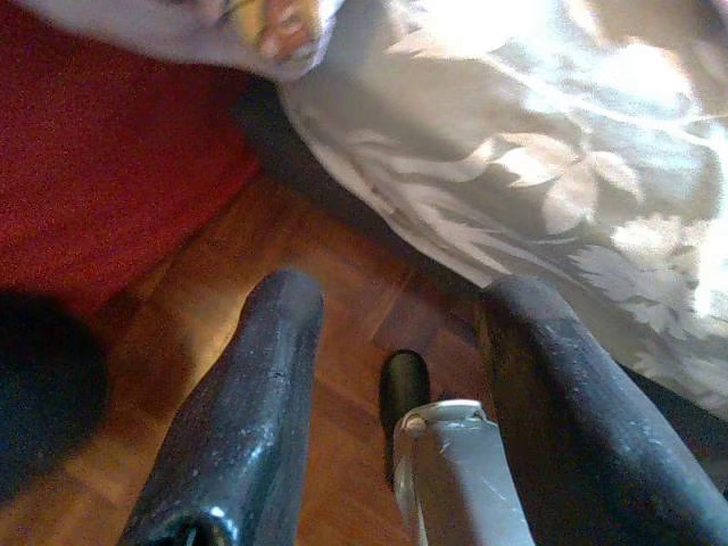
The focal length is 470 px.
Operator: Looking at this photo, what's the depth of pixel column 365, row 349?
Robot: Approx. 68.3 cm
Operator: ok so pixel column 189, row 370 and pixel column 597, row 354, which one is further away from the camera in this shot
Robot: Pixel column 189, row 370
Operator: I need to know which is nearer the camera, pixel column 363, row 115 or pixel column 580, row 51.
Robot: Pixel column 580, row 51
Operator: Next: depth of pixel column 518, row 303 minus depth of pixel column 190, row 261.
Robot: Approx. -58.7 cm
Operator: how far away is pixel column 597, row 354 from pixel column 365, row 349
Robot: Approx. 62.4 cm
